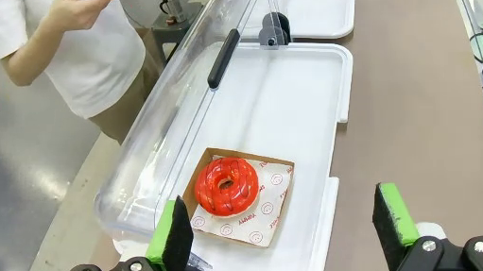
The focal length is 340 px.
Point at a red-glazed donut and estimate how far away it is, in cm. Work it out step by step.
Position in the image: (227, 189)
Endpoints: (195, 186), (258, 186)
Size in the image = 258 - 195 = 63 px
Physical size ~ 9.0 cm
Depth = focal length * physical size / size in the image = 340 * 9.0 / 63 = 48.6 cm
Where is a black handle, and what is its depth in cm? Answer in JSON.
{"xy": [227, 50], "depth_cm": 40.5}
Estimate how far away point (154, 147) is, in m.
0.362
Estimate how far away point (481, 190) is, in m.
0.408
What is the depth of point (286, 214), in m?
0.456
